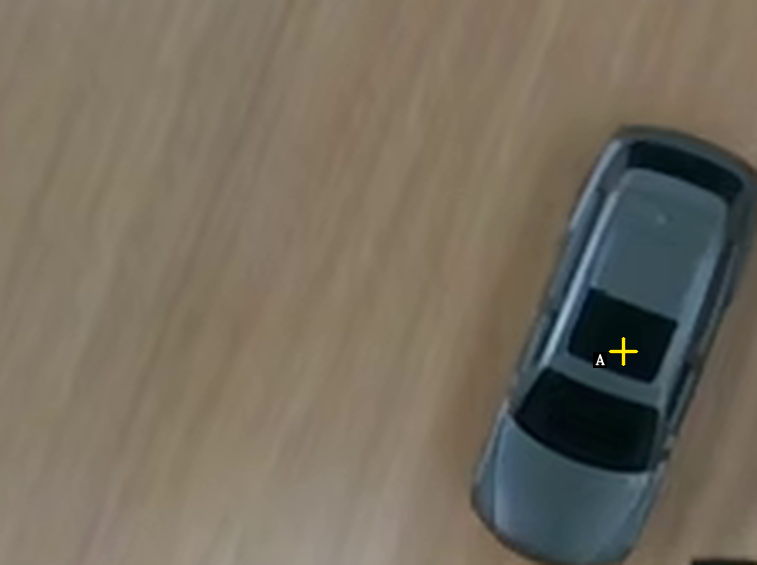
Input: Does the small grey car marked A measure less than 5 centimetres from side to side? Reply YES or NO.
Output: YES
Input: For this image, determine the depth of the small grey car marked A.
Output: 19.2 centimetres from the camera.
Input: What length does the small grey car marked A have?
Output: 6.9 centimetres, roughly.
